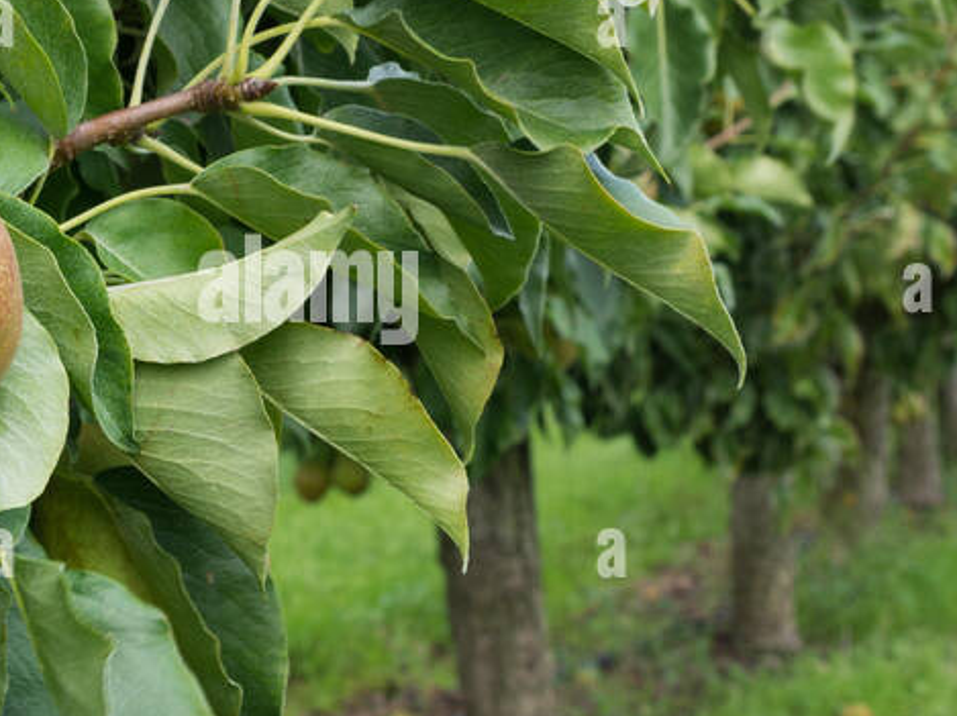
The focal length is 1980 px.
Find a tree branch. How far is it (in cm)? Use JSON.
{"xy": [158, 115], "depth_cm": 49.7}
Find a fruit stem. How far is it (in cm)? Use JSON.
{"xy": [354, 131], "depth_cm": 49.8}
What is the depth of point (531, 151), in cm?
49.3
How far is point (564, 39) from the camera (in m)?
0.48
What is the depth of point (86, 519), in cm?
48.1
